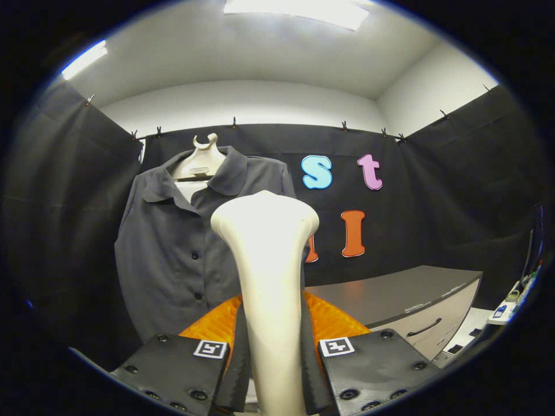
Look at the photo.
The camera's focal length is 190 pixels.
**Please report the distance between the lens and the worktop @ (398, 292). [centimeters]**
Around 37.4 cm.

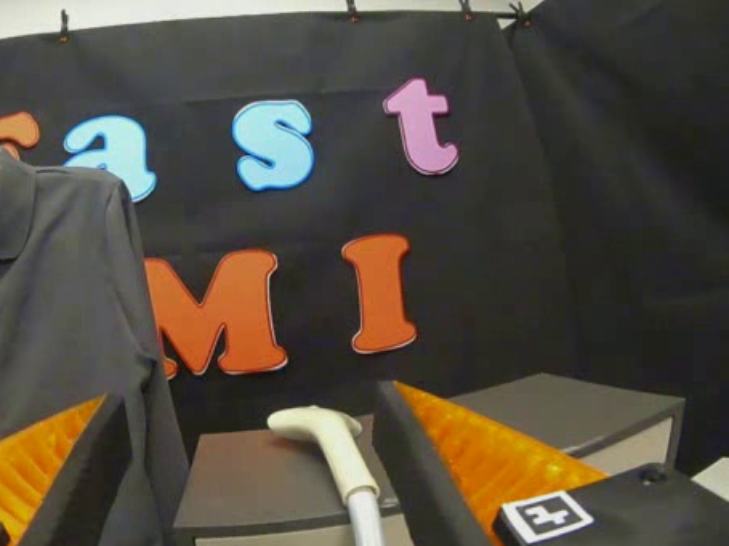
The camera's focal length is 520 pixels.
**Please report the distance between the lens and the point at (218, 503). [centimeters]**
Around 45.7 cm.

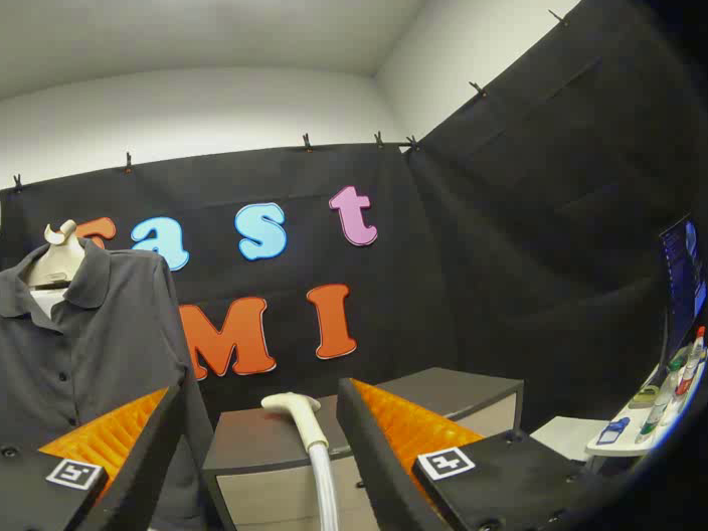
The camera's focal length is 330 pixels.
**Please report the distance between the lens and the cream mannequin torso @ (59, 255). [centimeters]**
Around 44.5 cm.

